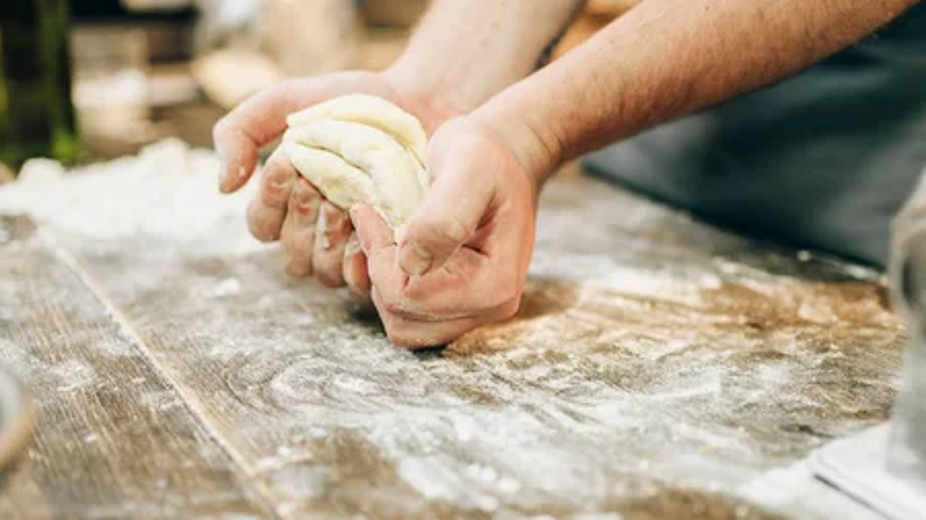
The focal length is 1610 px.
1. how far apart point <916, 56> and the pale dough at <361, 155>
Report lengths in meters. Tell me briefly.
That's roughly 0.356 m.
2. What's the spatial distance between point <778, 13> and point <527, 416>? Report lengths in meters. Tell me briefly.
The distance is about 0.266 m.
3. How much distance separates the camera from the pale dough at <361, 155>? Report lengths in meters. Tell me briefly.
I'd say 0.879 m.
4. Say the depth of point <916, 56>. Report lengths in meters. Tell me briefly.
The depth is 0.993 m.
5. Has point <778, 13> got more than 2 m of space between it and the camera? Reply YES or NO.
NO.
